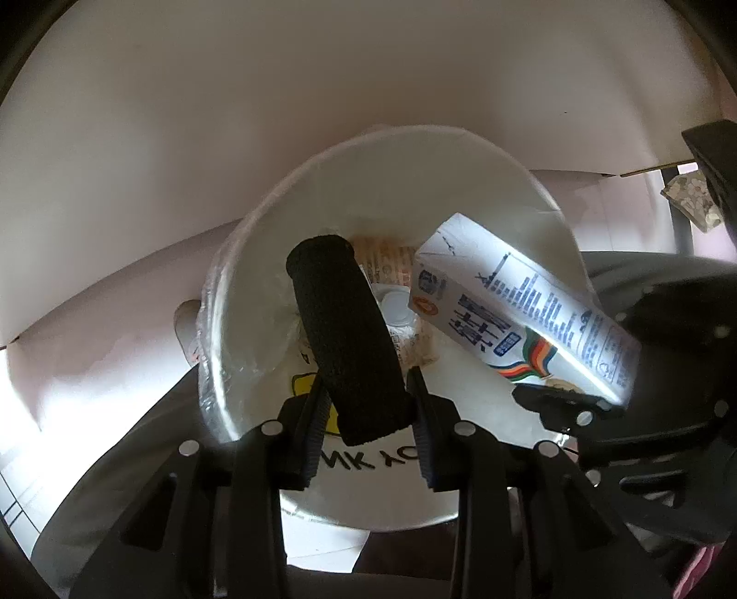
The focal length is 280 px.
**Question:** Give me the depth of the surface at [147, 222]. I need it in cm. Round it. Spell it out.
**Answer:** twenty-eight centimetres

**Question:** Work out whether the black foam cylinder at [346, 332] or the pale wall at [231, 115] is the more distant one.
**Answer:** the pale wall

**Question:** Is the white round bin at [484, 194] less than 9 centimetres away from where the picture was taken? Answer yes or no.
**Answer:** no

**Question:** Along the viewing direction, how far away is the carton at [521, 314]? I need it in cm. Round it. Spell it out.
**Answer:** ten centimetres

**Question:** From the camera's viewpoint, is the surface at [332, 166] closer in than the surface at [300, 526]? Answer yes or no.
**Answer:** yes

